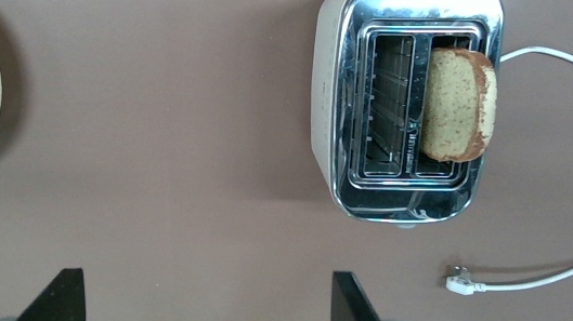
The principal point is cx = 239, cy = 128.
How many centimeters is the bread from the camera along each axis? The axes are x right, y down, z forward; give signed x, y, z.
(19.6, -1.9, 37.2)
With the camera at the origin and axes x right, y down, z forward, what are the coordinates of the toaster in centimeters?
(12.8, -9.2, 37.9)
